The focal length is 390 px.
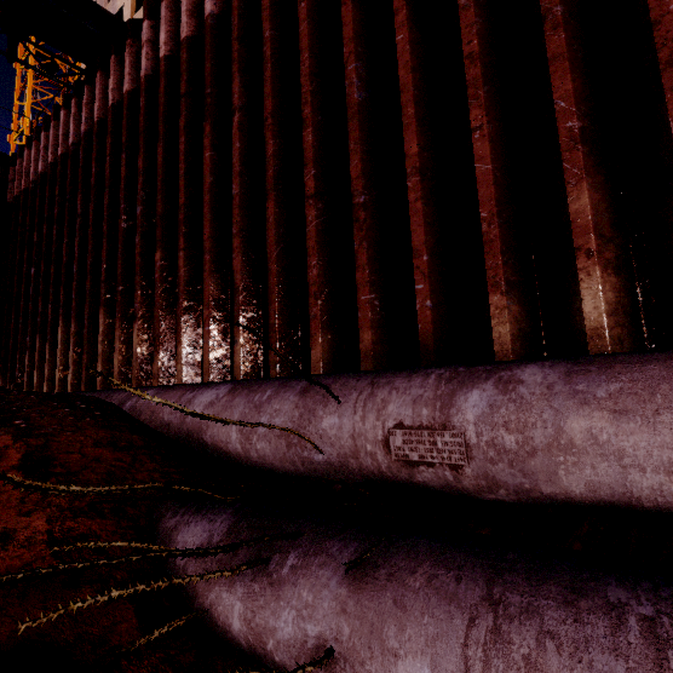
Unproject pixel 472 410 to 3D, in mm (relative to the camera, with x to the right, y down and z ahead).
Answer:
(618, 336, 1737)

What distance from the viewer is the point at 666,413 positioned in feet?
4.34

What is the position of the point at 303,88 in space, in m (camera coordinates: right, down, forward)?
(-0.31, -2.30, 3.55)

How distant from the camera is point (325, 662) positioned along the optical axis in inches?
52.3

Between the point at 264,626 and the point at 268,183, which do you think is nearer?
the point at 264,626

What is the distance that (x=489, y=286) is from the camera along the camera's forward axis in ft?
7.90

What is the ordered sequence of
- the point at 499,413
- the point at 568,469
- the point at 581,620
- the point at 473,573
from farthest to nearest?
the point at 499,413, the point at 568,469, the point at 473,573, the point at 581,620

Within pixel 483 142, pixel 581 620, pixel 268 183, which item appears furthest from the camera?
pixel 268 183

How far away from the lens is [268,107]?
384cm

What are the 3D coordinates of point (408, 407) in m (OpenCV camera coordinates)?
(0.36, 0.35, 1.94)

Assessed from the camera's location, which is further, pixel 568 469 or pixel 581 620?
pixel 568 469

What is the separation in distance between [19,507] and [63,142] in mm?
7590

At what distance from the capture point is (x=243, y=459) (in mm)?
2713

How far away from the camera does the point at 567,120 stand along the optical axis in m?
2.19

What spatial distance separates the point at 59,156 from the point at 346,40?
6621mm

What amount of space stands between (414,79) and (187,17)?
3.90m

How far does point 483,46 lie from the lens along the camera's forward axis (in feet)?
8.38

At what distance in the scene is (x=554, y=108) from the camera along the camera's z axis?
2.23 metres

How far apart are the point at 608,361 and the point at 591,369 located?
86mm

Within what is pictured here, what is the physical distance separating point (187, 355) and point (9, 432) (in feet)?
5.50

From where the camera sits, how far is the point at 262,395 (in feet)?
8.74

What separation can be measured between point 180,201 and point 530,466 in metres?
4.62
